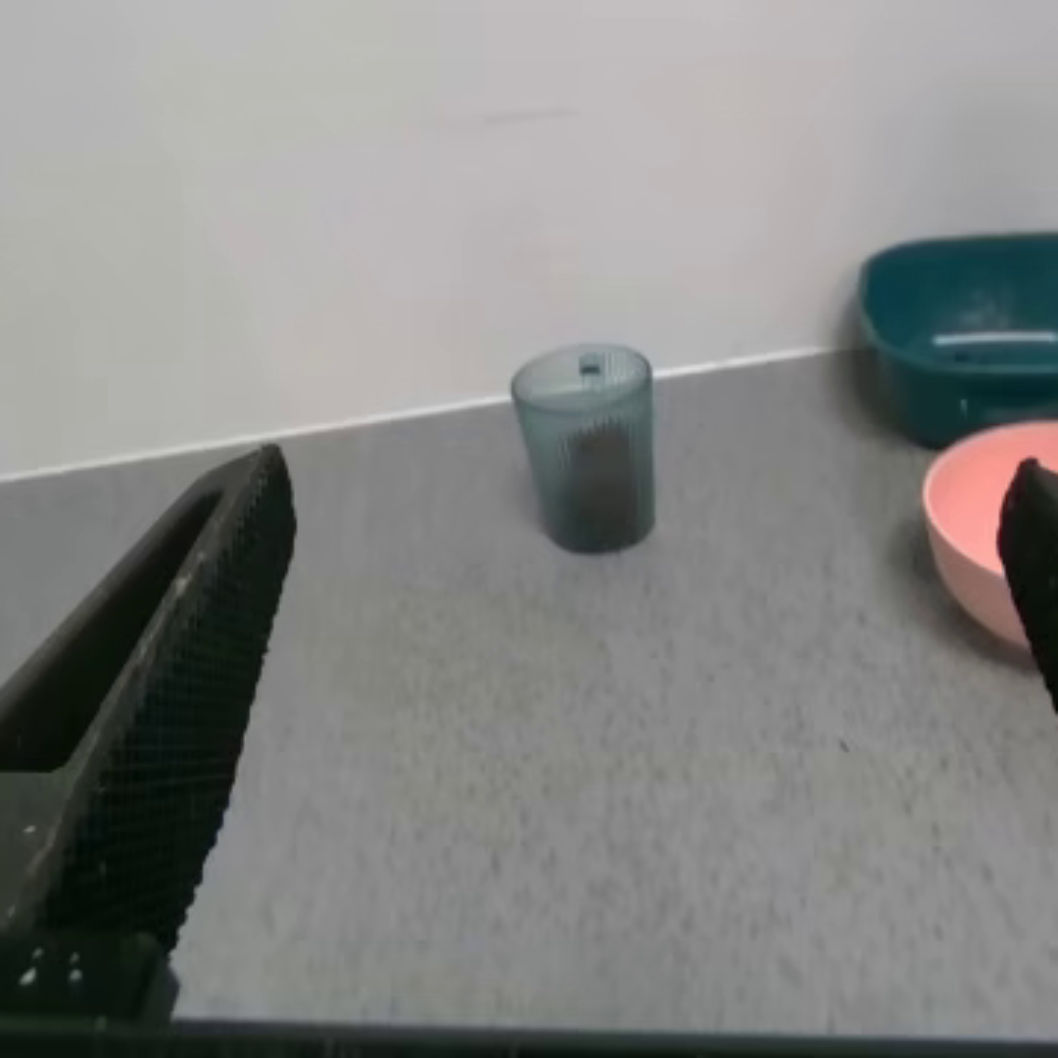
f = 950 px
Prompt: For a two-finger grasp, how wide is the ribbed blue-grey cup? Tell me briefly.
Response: Probably around 7.4 centimetres.

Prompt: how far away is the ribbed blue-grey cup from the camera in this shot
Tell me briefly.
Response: 55.2 centimetres or so.

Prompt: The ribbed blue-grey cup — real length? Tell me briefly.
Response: close to 12.8 centimetres

